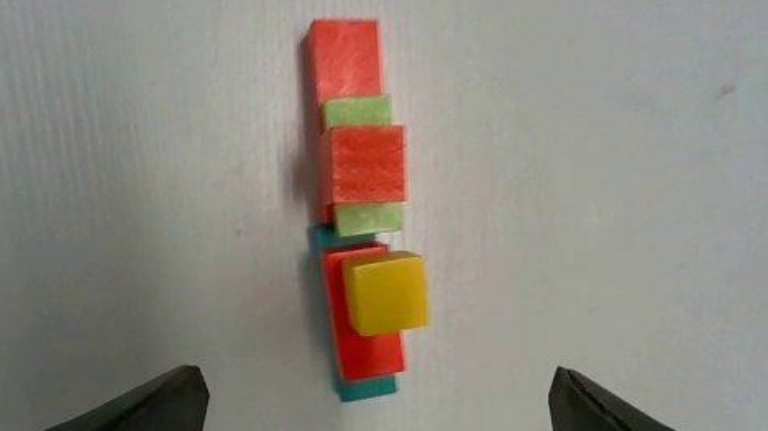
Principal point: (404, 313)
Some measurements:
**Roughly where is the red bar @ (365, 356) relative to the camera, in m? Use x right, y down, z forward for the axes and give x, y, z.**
(-0.015, 0.017, 0.247)

